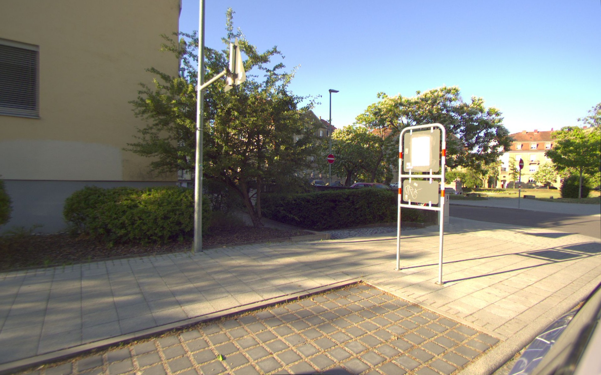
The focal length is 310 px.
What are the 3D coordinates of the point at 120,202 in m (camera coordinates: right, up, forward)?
(-3.17, -0.33, 5.60)

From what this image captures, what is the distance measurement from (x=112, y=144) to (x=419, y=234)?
797 cm

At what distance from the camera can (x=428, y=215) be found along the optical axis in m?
10.5

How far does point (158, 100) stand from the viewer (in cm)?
581

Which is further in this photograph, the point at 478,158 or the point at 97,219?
the point at 478,158

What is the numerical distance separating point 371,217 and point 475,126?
20175mm

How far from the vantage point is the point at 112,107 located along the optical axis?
7406 mm

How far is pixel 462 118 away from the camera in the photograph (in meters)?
26.4

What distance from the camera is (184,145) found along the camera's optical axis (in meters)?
5.93

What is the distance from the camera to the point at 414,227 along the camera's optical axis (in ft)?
31.5

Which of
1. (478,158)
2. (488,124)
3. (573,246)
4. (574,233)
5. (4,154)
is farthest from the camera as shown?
(478,158)

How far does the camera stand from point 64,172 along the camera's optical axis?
6899mm

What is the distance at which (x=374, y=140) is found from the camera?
126 feet

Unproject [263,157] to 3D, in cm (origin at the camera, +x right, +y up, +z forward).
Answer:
(-73, 55, 675)

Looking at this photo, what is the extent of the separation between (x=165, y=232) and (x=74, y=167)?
3168 mm

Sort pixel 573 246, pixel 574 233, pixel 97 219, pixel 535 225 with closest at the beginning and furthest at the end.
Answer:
pixel 97 219
pixel 573 246
pixel 574 233
pixel 535 225

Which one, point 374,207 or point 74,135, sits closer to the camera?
point 74,135

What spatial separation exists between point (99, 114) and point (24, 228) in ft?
9.07

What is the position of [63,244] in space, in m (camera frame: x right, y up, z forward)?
(-4.13, -1.04, 5.50)

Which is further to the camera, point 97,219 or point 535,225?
point 535,225

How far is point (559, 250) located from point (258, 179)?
6.97m

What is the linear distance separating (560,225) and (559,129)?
33.5 meters

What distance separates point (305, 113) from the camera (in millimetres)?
6796
